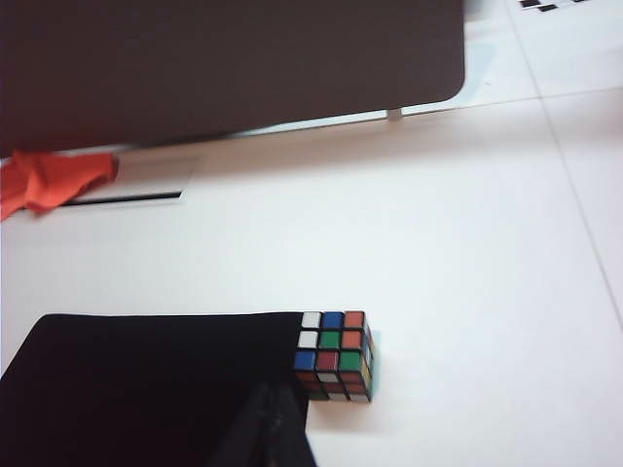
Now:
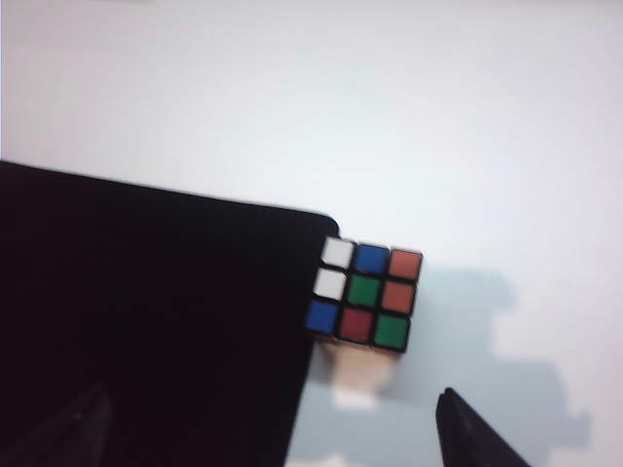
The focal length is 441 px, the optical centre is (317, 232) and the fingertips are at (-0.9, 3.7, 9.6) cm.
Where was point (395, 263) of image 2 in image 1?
[347, 319]
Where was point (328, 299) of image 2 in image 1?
[307, 348]
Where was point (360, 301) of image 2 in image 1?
[328, 345]
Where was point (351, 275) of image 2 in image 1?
[321, 332]
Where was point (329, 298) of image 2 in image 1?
[308, 347]
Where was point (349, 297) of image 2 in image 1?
[321, 344]
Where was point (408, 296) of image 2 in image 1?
[358, 337]
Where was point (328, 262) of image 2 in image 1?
[305, 326]
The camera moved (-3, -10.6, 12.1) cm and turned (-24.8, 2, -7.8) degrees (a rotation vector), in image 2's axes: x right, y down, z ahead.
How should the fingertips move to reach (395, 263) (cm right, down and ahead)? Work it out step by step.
Match in image 1: (347, 319)
Lens distortion: small
Without the rotation = (347, 319) rotated by (24.8, -2, 7.8) degrees = (333, 128)
Parallax in y = 128 − 263 = -135 px
Pixels from centre = 128 − 232 = -104 px
Depth = (focal length × move down − pixels from centre × move ahead) ÷ parallax = (441 × (-10.6) − (-104) × 12.1) ÷ (-135) = (-4674.6 − (-1258.4)) ÷ (-135) = -3416.2 ÷ (-135) = 25.3 cm
Right of the camera = (x − centre x) × depth ÷ focal length = (395 − 317) × 25.3 ÷ 441 = 4.5 cm
Down from the camera = (y − centre y) × depth ÷ focal length = (263 − 232) × 25.3 ÷ 441 = 1.8 cm
Offset = (right, down, depth) − fingertips = (4.5, 1.8, 25.3) − (-0.9, 3.7, 9.6) = (5.4, -1.9, 15.7) cm
Between the fingers? no
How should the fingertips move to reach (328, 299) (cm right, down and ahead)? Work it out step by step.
Match in image 1: (307, 348)
Lens distortion: small
Without the rotation = (307, 348) rotated by (24.8, -2, 7.8) degrees = (289, 151)
Parallax in y = 151 − 299 = -148 px
Pixels from centre = 151 − 232 = -81 px
Depth = (focal length × move down − pixels from centre × move ahead) ÷ parallax = (441 × (-10.6) − (-81) × 12.1) ÷ (-148) = (-4674.6 − (-980.1)) ÷ (-148) = -3694.5 ÷ (-148) = 25.0 cm
Right of the camera = (x − centre x) × depth ÷ focal length = (328 − 317) × 25.0 ÷ 441 = 0.6 cm
Down from the camera = (y − centre y) × depth ÷ focal length = (299 − 232) × 25.0 ÷ 441 = 3.8 cm
Offset = (right, down, depth) − fingertips = (0.6, 3.8, 25.0) − (-0.9, 3.7, 9.6) = (1.5, 0.1, 15.4) cm
Between the fingers? no
